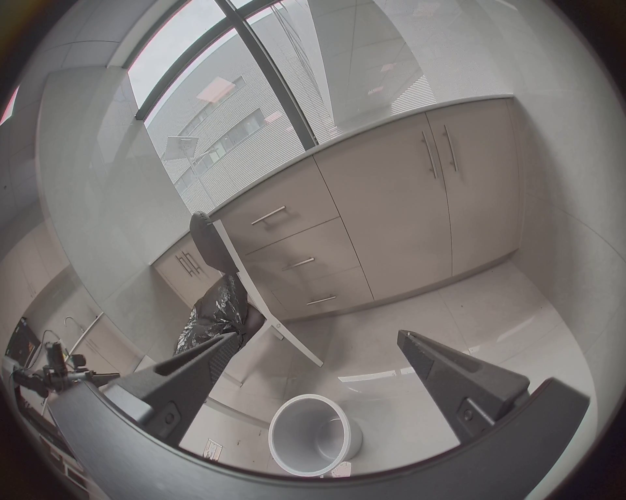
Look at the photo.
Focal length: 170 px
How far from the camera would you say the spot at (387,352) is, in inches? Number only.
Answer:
23.9
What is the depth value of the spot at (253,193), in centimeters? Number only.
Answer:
55.9
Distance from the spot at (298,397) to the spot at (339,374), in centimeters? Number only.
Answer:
29.3
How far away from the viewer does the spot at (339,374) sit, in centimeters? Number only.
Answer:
61.7
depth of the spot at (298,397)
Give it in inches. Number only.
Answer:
15.5
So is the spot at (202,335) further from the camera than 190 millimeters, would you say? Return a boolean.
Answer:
true
